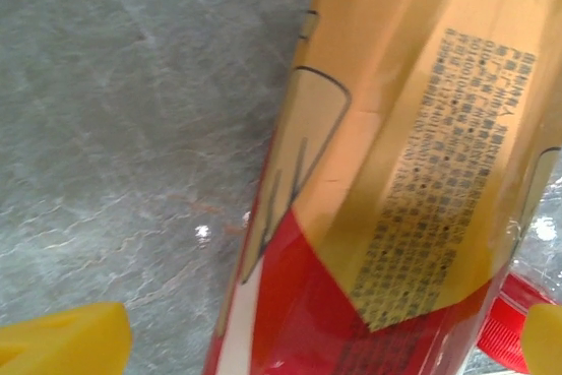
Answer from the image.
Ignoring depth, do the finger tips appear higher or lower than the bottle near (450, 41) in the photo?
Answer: lower
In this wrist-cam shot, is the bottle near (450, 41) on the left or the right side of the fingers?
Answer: right
